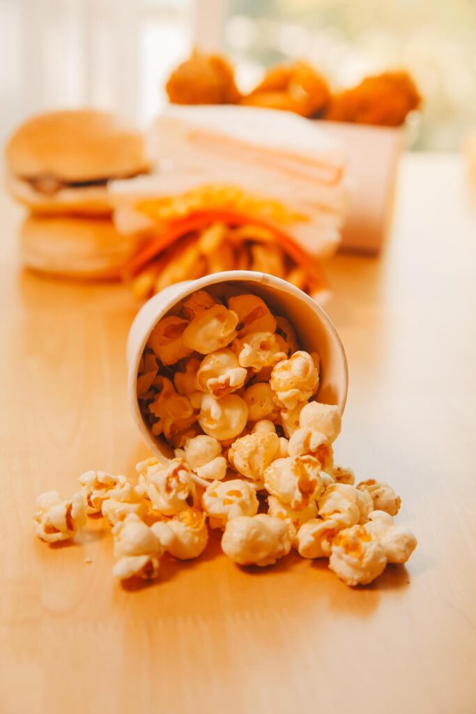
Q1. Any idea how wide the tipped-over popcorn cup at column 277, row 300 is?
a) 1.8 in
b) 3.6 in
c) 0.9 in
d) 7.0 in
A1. b)

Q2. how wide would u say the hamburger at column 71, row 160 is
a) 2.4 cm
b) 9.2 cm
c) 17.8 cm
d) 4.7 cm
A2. b)

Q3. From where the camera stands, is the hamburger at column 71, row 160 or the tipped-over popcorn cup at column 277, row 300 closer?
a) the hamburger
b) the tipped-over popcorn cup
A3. b)

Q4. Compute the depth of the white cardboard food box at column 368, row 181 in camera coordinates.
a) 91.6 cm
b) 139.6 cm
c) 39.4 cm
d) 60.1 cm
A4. a)

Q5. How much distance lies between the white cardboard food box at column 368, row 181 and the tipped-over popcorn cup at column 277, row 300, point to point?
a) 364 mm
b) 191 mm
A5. a)

